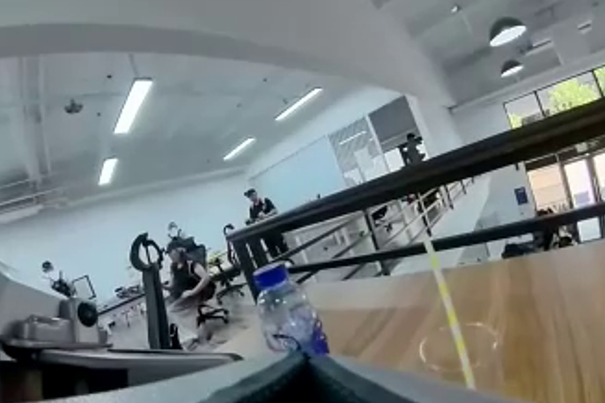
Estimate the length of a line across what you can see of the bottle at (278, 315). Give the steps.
Real size ≈ 6.4 cm
Opposite edges: (259, 321), (312, 305)
Size in the image = √((312 - 259)² + (321 - 305)²) = 55 px
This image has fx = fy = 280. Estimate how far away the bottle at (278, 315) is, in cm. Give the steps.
Distance from the camera = focal length · real size / size in the image = 280 · 6.4 / 55 = 32.6 cm
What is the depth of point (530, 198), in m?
5.768
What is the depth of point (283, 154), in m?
5.683
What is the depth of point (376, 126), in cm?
505.5
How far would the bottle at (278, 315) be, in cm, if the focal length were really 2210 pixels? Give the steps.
Distance from the camera = focal length · real size / size in the image = 2210 · 6.4 / 55 = 257.2 cm
